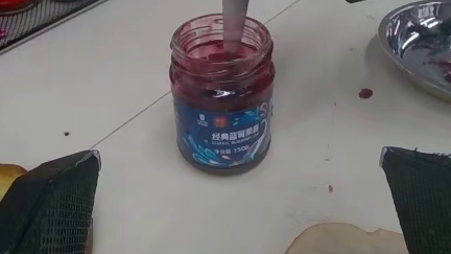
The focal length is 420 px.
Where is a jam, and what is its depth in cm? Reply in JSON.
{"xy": [220, 81], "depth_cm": 20.2}
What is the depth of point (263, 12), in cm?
40.3
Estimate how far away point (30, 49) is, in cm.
37.7
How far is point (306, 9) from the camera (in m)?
0.401
